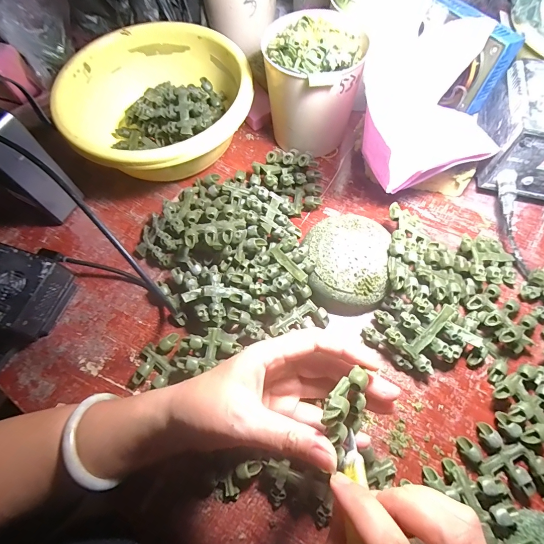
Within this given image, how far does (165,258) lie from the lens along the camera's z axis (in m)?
0.358

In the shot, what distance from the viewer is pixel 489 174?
367 mm

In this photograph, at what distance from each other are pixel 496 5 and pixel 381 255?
42.6 centimetres

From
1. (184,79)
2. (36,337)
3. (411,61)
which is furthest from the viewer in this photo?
(184,79)

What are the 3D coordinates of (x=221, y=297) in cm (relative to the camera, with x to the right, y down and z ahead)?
(-5.0, 2.5, 31.6)

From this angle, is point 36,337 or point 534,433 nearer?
point 534,433

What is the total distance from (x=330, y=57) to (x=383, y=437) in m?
0.368

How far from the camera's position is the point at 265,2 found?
1.447 feet

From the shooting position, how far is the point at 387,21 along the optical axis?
35.2cm

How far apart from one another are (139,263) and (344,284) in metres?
0.232

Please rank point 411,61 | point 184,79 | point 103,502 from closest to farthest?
1. point 103,502
2. point 411,61
3. point 184,79

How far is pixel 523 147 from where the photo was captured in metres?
0.330

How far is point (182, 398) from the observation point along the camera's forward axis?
22.0cm

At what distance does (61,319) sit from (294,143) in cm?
34.1

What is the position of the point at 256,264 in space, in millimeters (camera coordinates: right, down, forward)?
(-16, -8, 335)

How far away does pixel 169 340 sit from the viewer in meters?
0.318

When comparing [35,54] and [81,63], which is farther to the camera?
[35,54]

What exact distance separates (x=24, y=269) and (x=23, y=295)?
0.027 meters

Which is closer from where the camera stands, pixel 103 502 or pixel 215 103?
pixel 103 502

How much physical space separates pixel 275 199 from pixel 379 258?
13.3 cm

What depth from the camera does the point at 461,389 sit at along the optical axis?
0.303 metres

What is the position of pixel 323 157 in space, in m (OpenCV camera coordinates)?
(0.069, -0.154, 0.426)

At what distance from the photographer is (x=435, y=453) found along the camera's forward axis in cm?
28.2
